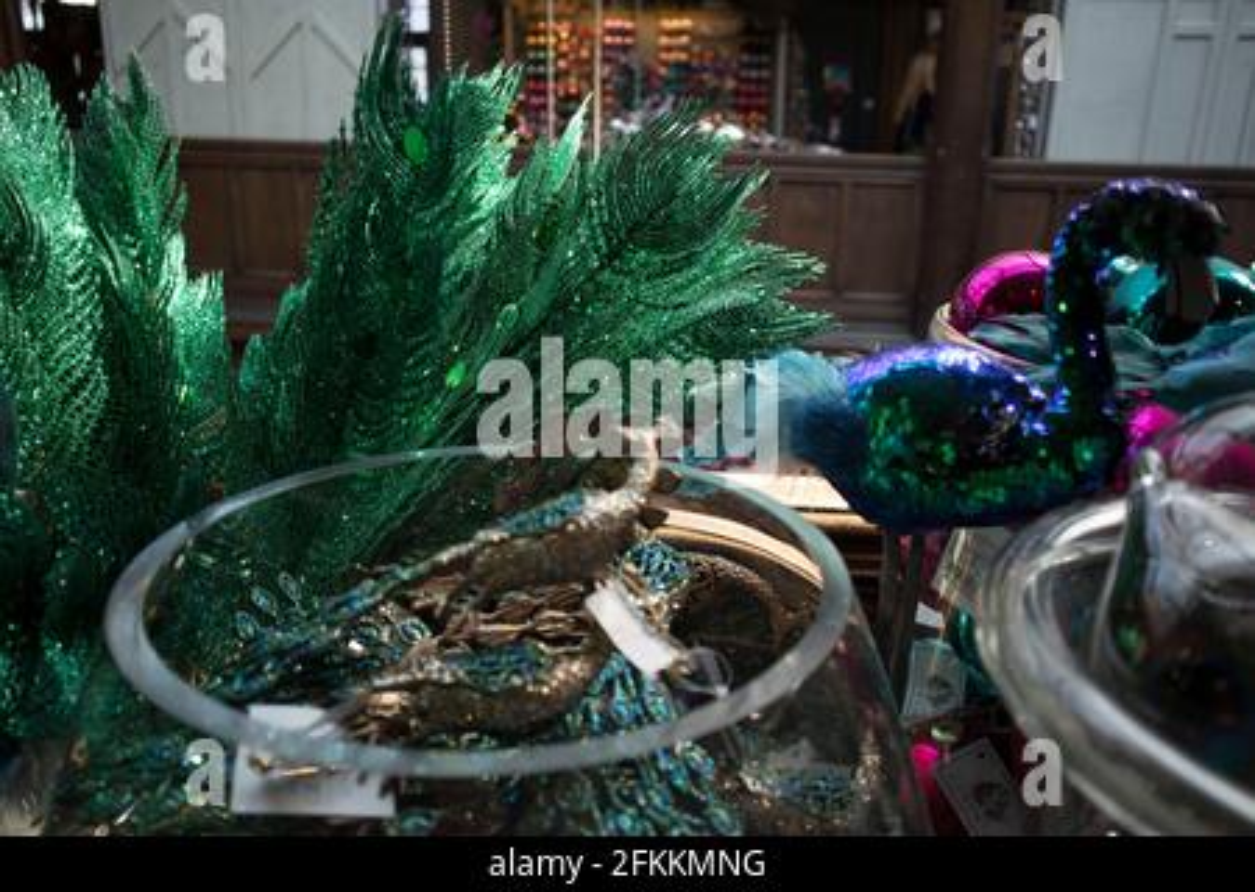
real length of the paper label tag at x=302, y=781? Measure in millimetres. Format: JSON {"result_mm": 53}
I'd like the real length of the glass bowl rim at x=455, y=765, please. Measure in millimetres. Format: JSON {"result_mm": 231}
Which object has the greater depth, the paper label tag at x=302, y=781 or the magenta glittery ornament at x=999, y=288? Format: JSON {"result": "magenta glittery ornament"}
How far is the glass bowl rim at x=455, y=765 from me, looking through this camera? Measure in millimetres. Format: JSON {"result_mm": 520}
